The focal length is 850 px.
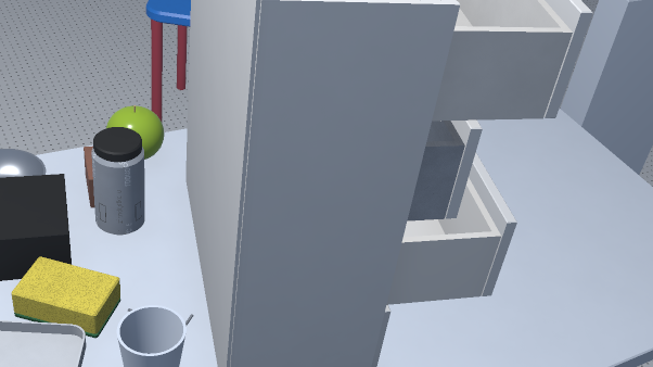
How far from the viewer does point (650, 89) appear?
2.21 meters

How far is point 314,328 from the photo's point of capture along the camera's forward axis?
900 mm

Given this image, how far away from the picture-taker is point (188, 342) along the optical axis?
1.01 metres

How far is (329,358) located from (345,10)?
426 mm

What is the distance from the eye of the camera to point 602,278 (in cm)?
119.3

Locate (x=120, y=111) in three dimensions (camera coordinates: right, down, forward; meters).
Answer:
(-0.294, -0.103, 1.239)

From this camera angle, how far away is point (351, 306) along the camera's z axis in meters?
0.89

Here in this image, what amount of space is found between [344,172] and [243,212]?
9.9cm

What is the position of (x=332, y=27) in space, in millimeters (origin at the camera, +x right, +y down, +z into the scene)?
(5, -123, 676)

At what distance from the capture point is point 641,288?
118.7cm

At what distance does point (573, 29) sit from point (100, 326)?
2.037ft

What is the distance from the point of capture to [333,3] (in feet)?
2.17

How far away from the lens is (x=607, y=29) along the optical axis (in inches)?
79.36

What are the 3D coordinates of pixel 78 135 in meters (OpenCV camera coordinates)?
(-0.694, -0.135, 2.425)

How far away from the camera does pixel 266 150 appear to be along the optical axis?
29.03 inches
